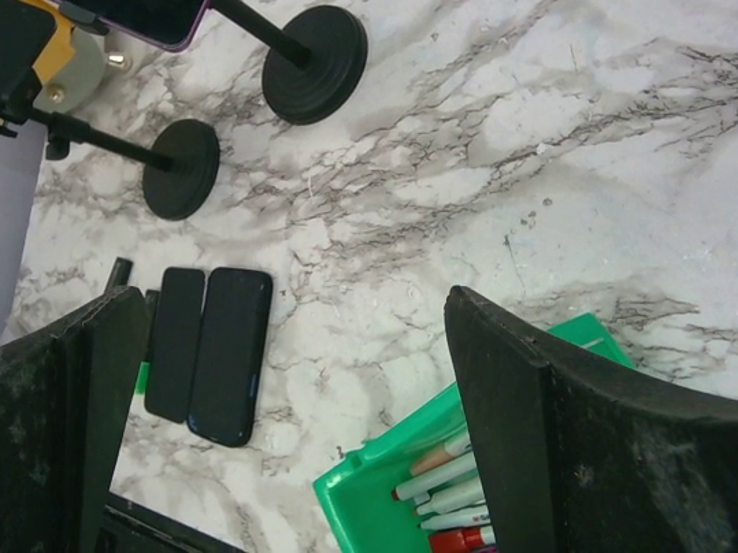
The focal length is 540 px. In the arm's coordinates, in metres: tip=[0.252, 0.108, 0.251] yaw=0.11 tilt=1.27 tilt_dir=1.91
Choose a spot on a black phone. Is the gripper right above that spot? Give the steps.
Black phone: at (180, 303)
Where the gripper would land: (541, 356)
Error right in the image ≈ -0.330 m
Error up in the image ≈ 0.073 m
Image right, in the arm's axes = (cos(yaw), sin(yaw)) = (cos(0.11), sin(0.11)) = (0.994, 0.110)
Image up, in the arm's axes = (-sin(yaw), cos(yaw)) = (-0.110, 0.994)
Move = error right × image right + error up × image up = -0.330 × (0.994, 0.110) + 0.073 × (-0.110, 0.994) = (-0.336, 0.036) m
New position = tip + move = (0.252, 0.108) + (-0.336, 0.036) = (-0.084, 0.144) m
Length of the move = √((-0.336)² + 0.036²) = 0.338 m
Lined up (within 0.02 m)? 0.338 ≥ 0.02, so no
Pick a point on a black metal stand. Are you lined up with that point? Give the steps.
Black metal stand: at (316, 59)
Where the gripper would land: (541, 356)
Error right in the image ≈ -0.147 m
Error up in the image ≈ 0.266 m
Image right, in the arm's axes = (cos(yaw), sin(yaw)) = (cos(0.11), sin(0.11)) = (0.994, 0.110)
Image up, in the arm's axes = (-sin(yaw), cos(yaw)) = (-0.110, 0.994)
Move = error right × image right + error up × image up = -0.147 × (0.994, 0.110) + 0.266 × (-0.110, 0.994) = (-0.175, 0.248) m
New position = tip + move = (0.252, 0.108) + (-0.175, 0.248) = (0.077, 0.356) m
Length of the move = √((-0.175)² + 0.248²) = 0.304 m
Lined up (within 0.02 m)? 0.304 ≥ 0.02, so no
